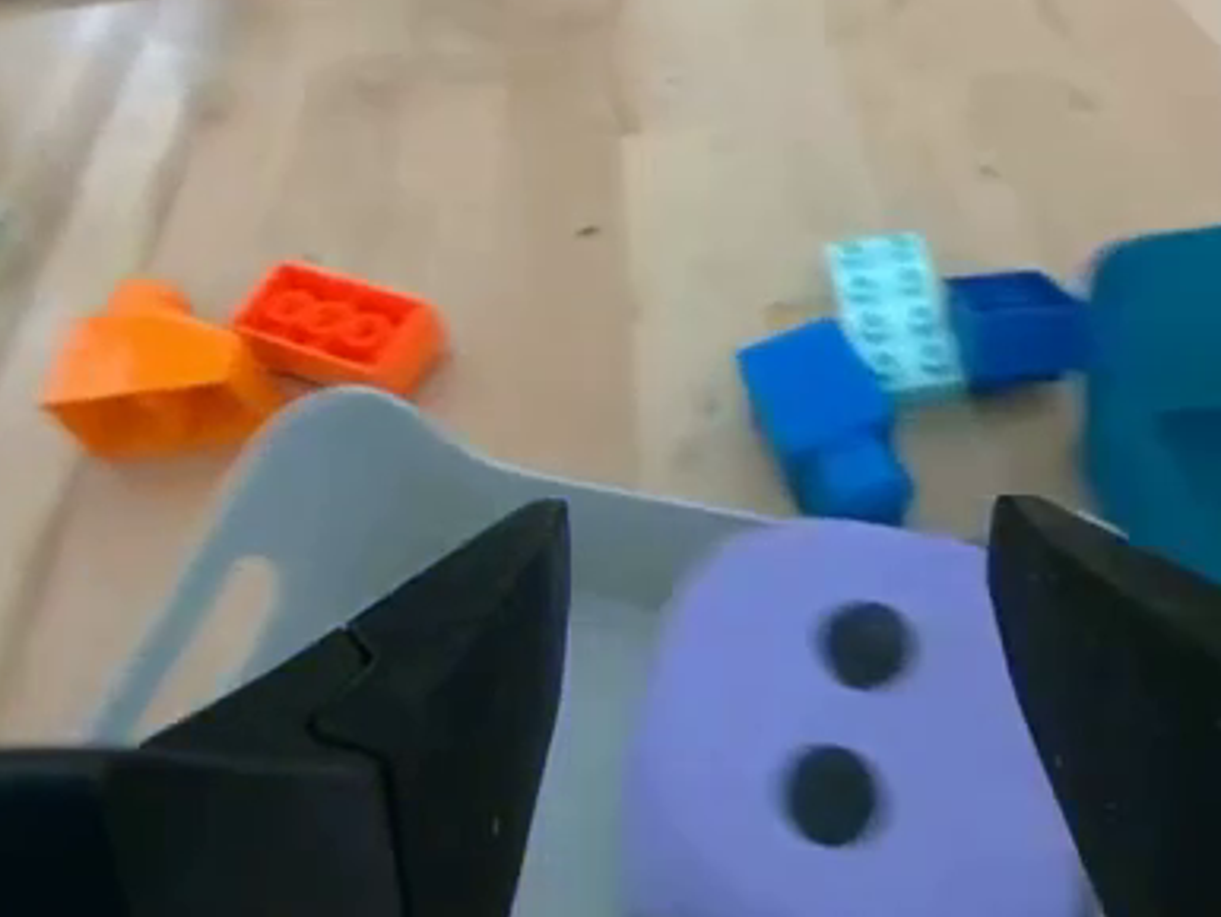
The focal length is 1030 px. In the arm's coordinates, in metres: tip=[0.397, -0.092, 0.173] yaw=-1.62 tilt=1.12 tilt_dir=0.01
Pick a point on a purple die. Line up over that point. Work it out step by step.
Purple die: pixel (838, 801)
Going straight down, the gripper lands at: (803, 814)
Offset right in the picture ~ 0.006 m
Offset up in the picture ~ 0.002 m
Picture right, in the arm's axes = (cos(yaw), sin(yaw)) = (cos(-1.62), sin(-1.62)) = (-0.049, -0.999)
Picture up, in the arm's axes = (-sin(yaw), cos(yaw)) = (0.999, -0.049)
Move = offset right * picture right + offset up * picture up = 0.006 * (-0.049, -0.999) + 0.002 * (0.999, -0.049) = (0.002, -0.006) m
Target = tip + move = (0.397, -0.092) + (0.002, -0.006) = (0.399, -0.098) m
Distance to move = sqrt(0.002**2 + (-0.006)**2) = 0.006 m
Lined up before moving (within 0.02 m)? 0.006 < 0.02, so yes
